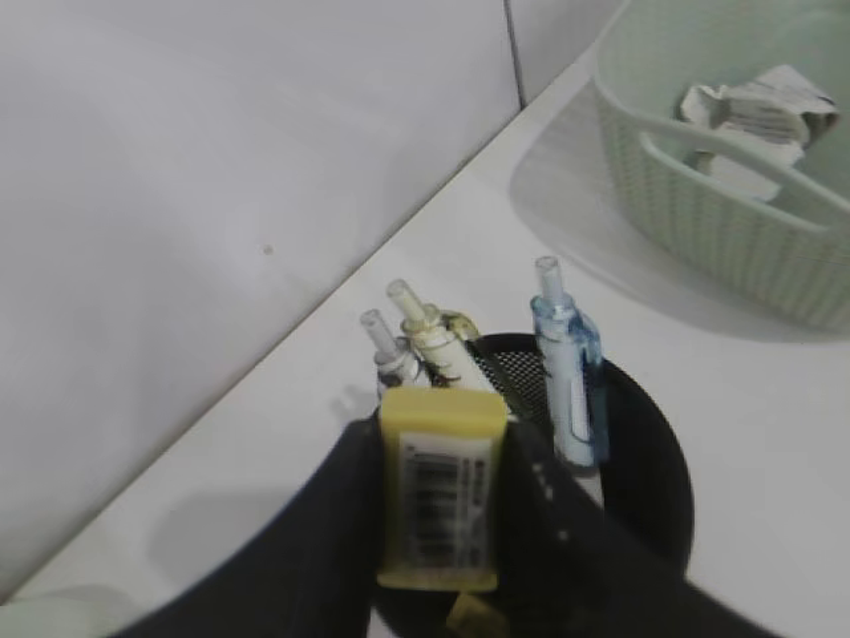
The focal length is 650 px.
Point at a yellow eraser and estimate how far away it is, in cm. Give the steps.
Pixel: (441, 489)
Opposite edges: (433, 590), (444, 388)
Size in the image = √((444 - 433)² + (590 - 388)²) = 202 px
Actual size ≈ 3.4 cm
Depth = focal length × actual size / size in the image = 650 × 3.4 / 202 = 10.9 cm
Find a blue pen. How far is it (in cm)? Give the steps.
Pixel: (569, 370)
Opposite edges: (546, 384), (602, 374)
Size in the image = √((602 - 546)² + (384 - 374)²) = 57 px
Actual size ≈ 1.4 cm
Depth = focal length × actual size / size in the image = 650 × 1.4 / 57 = 16.0 cm
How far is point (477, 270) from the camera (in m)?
0.308
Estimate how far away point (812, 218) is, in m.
0.201
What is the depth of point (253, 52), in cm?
22.5
